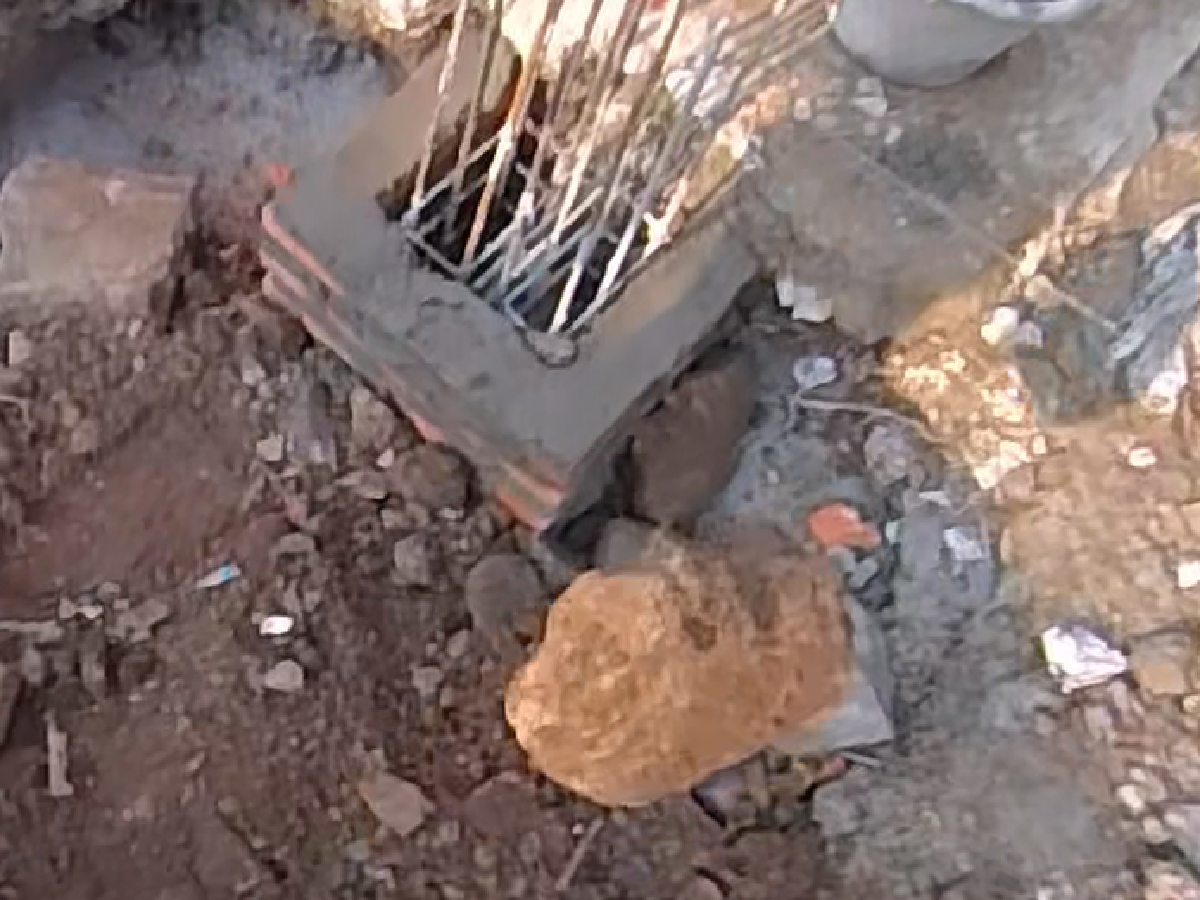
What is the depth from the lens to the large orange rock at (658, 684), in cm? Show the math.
Edges: (514, 738), (842, 580)
Real span parallel to the image plane ≈ 22.1 cm
Span in pixels = √((842 - 514)² + (738 - 580)²) = 364 px
Focal length ≈ 1390 px
Distance from the camera = focal length · real span / span in pixels = 1390 · 22.1 / 364 = 84.4 cm
